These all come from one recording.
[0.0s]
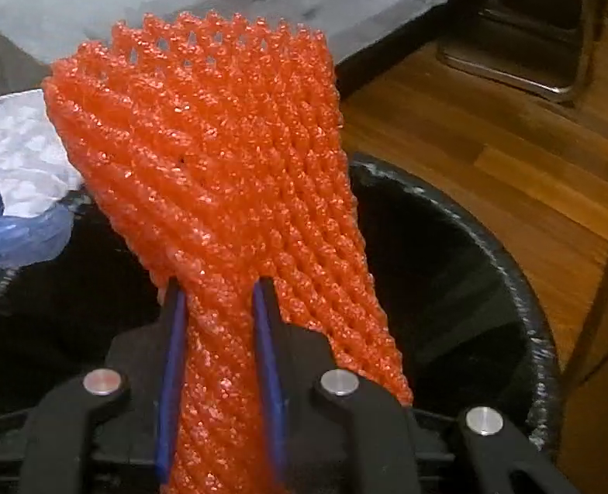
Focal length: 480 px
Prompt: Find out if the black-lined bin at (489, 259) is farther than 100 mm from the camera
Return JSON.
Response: {"result": true}

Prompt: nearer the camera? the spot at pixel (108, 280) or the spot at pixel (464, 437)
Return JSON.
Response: {"result": "spot at pixel (464, 437)"}

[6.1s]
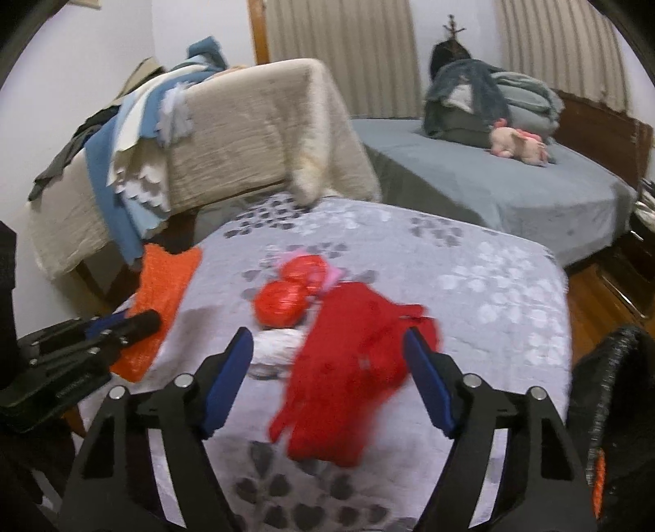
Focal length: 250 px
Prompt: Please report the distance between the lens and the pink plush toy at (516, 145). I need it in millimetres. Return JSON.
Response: {"result_mm": 784}

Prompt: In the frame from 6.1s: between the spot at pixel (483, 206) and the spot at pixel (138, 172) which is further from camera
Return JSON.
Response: {"result": "spot at pixel (483, 206)"}

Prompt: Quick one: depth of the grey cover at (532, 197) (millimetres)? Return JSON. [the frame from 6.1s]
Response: {"result_mm": 535}

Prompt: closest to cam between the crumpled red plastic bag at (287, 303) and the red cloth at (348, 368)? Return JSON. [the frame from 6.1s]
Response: {"result": "red cloth"}

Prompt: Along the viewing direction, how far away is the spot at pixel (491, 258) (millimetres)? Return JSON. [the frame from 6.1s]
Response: {"result_mm": 288}

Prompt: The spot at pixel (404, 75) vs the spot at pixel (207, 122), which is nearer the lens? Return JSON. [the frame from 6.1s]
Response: {"result": "spot at pixel (207, 122)"}

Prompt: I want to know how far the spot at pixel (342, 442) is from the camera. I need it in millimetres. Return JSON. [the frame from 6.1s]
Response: {"result_mm": 144}

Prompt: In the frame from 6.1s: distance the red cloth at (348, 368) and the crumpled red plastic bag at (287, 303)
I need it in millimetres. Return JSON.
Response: {"result_mm": 106}

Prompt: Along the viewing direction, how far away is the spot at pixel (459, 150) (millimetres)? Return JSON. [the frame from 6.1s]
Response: {"result_mm": 901}

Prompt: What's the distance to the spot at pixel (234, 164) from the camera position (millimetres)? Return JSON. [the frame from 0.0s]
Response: {"result_mm": 125}

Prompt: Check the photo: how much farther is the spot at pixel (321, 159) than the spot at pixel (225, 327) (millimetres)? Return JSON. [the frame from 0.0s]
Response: {"result_mm": 40}

